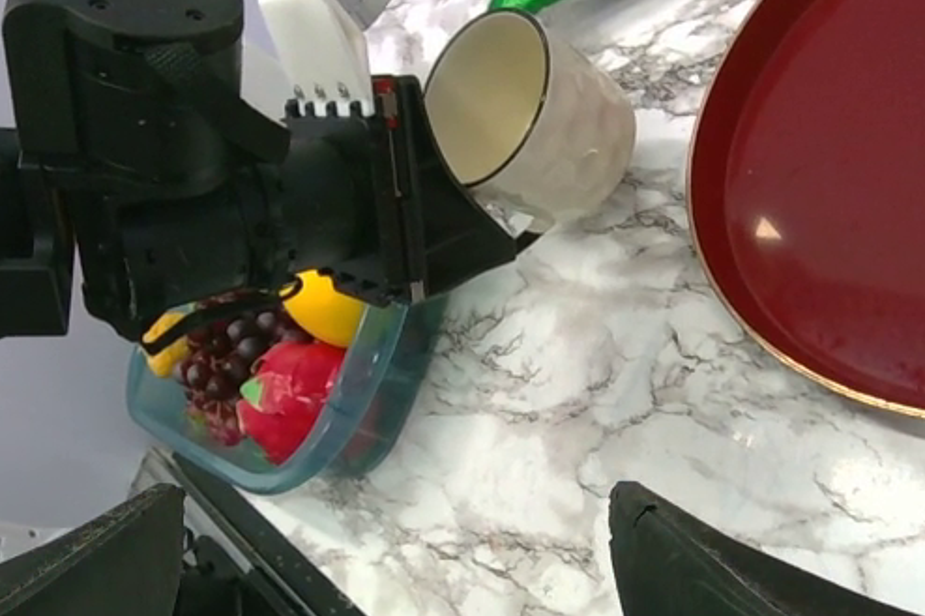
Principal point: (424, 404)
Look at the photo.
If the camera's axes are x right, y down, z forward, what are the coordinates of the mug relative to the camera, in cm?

[5.1, -12.8, 33.9]

